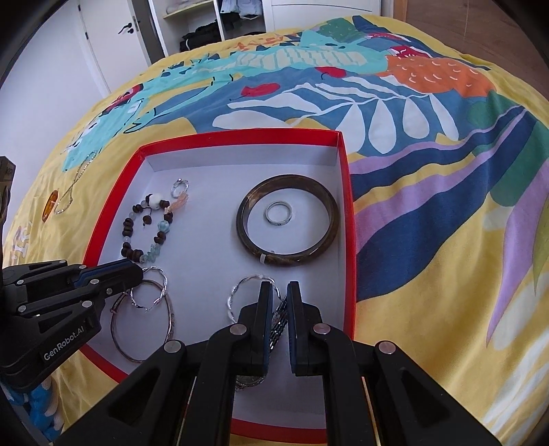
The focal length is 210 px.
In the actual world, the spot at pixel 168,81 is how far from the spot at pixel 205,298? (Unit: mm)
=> around 634 mm
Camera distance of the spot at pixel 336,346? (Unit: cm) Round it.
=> around 7 cm
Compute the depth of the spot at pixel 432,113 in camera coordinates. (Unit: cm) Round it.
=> around 20 cm
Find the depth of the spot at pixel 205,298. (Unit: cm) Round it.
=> around 14 cm
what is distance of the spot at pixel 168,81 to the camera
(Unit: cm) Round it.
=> around 43 cm
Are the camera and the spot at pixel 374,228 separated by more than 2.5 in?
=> yes
